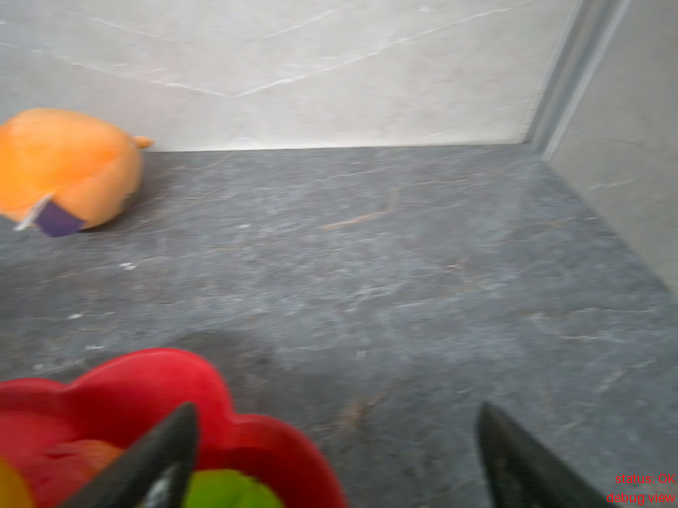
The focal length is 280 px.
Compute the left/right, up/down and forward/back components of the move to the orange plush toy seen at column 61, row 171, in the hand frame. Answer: Left: 22.9 centimeters, up: 3.8 centimeters, forward: 18.1 centimeters
